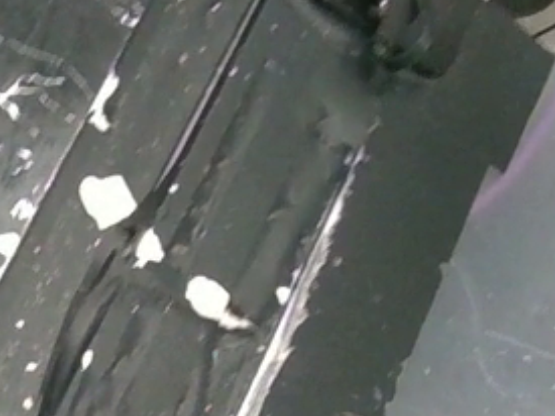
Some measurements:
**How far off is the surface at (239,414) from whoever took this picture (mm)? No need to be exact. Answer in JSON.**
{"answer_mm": 322}

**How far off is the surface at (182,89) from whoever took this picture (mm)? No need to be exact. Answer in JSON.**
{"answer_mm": 344}

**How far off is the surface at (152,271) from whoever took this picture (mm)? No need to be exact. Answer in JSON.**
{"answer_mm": 321}

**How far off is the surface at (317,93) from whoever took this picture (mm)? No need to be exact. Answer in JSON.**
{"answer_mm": 371}

